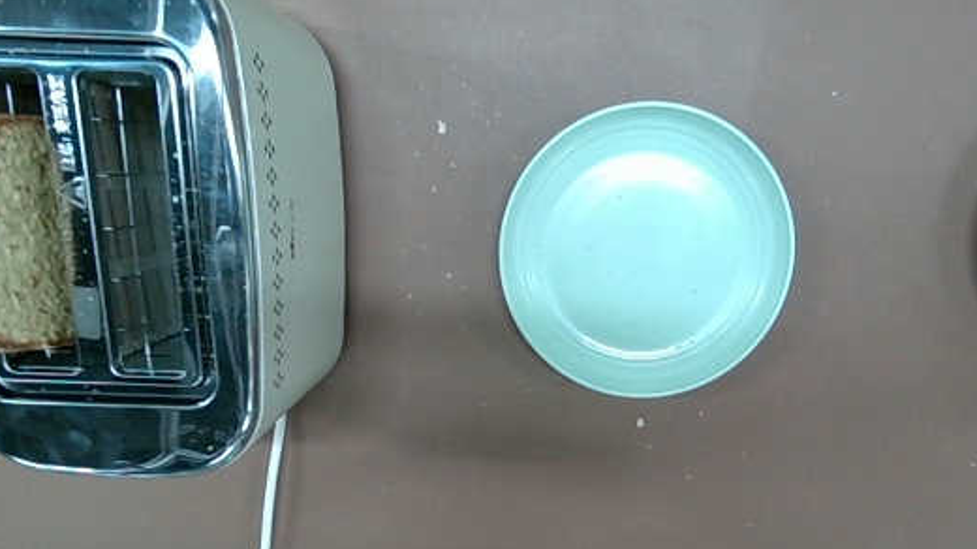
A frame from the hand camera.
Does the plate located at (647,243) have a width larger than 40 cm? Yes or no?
No.
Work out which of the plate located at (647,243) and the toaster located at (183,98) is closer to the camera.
The toaster.
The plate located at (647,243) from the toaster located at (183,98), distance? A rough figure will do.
30 cm.
